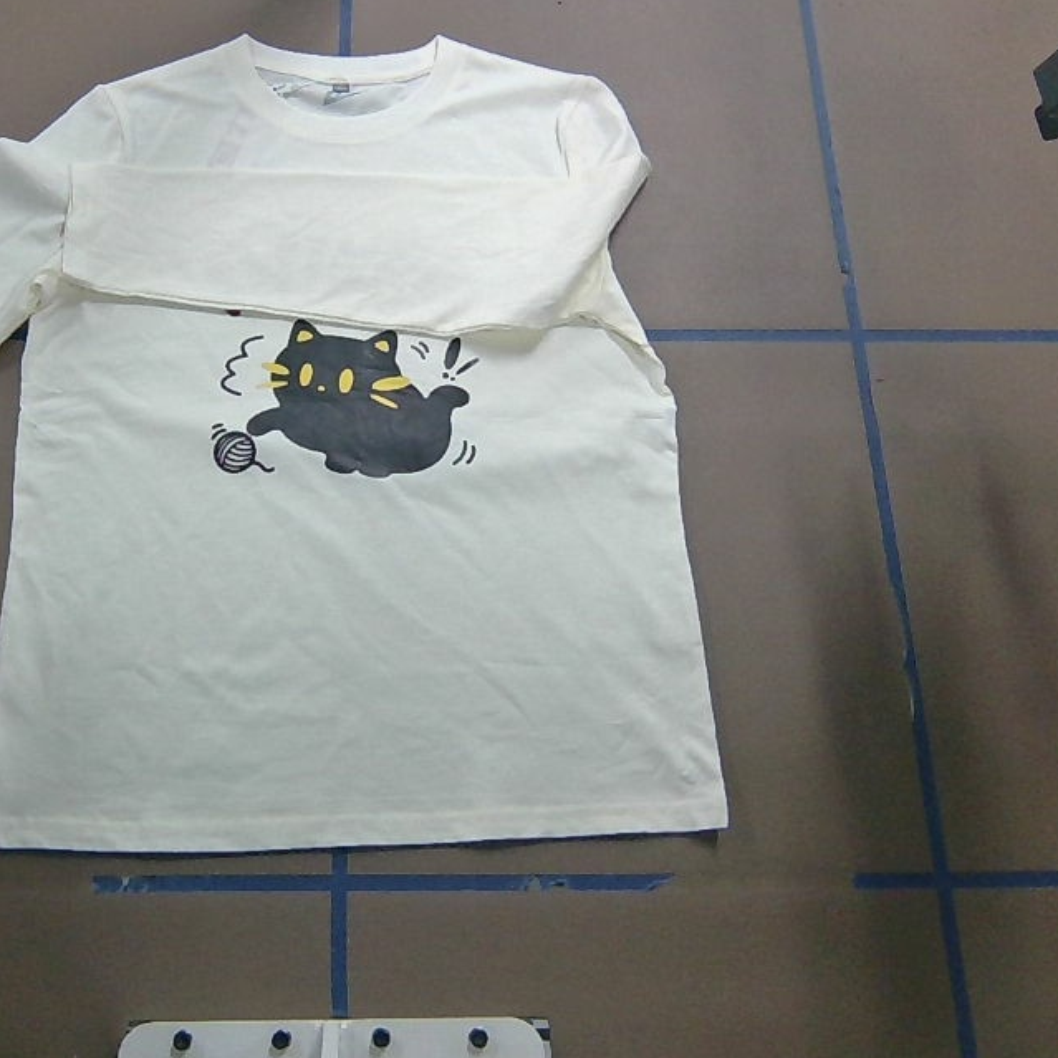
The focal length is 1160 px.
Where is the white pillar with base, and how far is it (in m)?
(335, 1043), 0.699 m
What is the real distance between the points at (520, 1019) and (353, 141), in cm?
66.7
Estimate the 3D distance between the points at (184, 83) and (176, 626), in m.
0.466
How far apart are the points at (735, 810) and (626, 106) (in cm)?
56.9
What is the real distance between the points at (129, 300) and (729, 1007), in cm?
65.1
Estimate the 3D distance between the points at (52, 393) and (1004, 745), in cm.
72.4
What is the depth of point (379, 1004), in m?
0.731
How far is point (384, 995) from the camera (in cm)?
73.3
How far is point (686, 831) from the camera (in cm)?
76.7
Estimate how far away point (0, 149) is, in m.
0.928
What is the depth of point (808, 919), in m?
0.754
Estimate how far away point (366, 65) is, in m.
0.980
